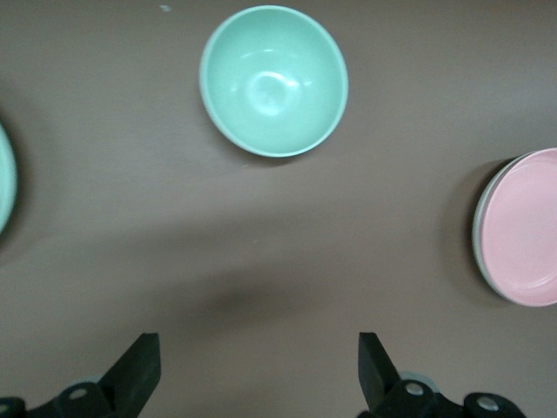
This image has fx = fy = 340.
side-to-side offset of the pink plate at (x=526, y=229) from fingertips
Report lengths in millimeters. 327 millimeters to the right
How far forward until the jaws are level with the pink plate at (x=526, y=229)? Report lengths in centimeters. 27.2 centimeters
